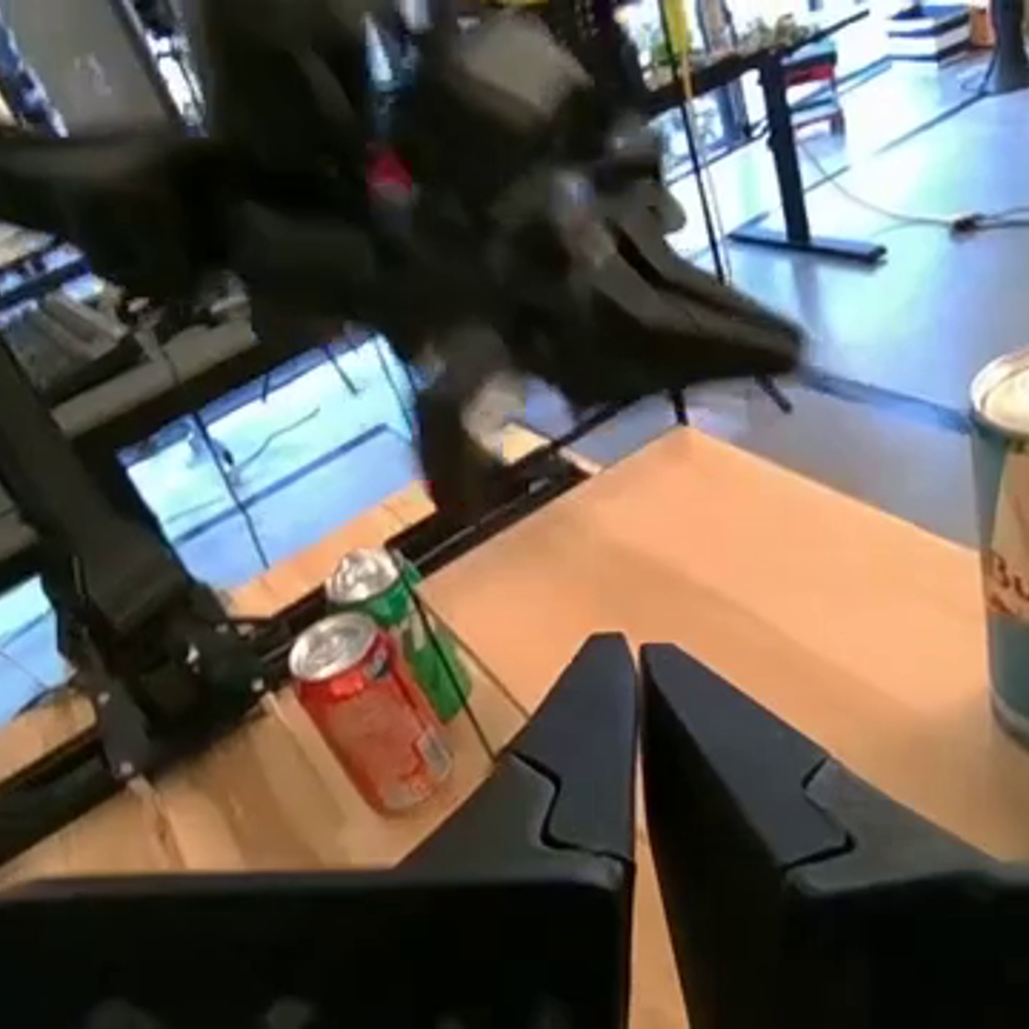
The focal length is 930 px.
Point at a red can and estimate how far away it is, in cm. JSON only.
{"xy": [355, 684], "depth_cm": 52.8}
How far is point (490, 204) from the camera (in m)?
0.296
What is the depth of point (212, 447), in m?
3.354
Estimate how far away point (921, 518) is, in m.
1.980
